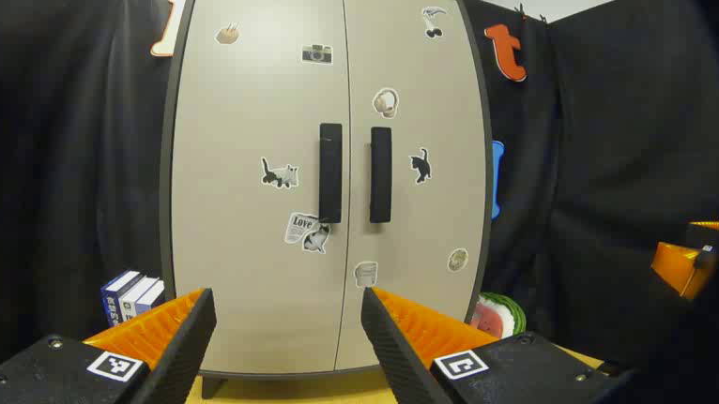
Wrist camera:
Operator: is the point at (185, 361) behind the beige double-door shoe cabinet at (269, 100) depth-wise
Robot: No
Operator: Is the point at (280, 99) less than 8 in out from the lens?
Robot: No
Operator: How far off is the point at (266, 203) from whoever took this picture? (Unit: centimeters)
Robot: About 37.6 cm.
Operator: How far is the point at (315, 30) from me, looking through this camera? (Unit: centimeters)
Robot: Maybe 36.9 cm.
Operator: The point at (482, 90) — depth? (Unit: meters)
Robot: Depth: 0.458 m.
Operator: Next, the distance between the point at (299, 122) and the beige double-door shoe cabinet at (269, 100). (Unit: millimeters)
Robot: 53 mm or so.
